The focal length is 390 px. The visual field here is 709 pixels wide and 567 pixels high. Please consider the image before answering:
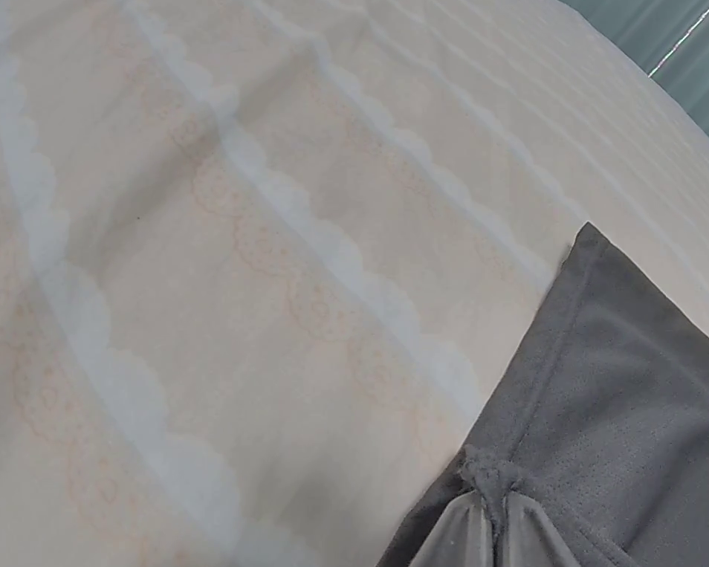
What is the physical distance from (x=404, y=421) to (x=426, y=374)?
1.8 centimetres

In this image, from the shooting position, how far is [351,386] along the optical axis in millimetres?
116

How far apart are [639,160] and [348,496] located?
407 mm

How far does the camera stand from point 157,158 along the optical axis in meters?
0.14

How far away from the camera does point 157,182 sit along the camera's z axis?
134 millimetres

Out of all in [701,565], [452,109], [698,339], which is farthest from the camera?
[452,109]

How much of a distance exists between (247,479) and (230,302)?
5.1cm

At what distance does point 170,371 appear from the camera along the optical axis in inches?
4.16

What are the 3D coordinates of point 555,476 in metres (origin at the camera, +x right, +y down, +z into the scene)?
(0.060, 0.063, 0.102)

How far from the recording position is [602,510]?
9.7cm

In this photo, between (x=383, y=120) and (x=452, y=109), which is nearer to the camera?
(x=383, y=120)

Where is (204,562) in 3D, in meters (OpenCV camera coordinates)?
(-0.040, 0.064, 0.081)

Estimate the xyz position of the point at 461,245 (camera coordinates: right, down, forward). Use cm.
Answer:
(4.5, -1.7, 16.1)

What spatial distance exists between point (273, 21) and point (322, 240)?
6.66 inches

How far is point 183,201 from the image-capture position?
13.5cm

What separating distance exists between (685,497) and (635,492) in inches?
1.37

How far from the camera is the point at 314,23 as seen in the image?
0.23 m

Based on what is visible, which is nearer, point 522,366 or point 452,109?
point 522,366

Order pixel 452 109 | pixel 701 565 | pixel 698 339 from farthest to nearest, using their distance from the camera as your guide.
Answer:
1. pixel 452 109
2. pixel 698 339
3. pixel 701 565

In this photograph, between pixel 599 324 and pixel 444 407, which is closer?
pixel 444 407

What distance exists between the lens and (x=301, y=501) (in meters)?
0.10

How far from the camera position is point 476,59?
296 mm

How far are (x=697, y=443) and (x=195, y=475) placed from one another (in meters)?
0.20
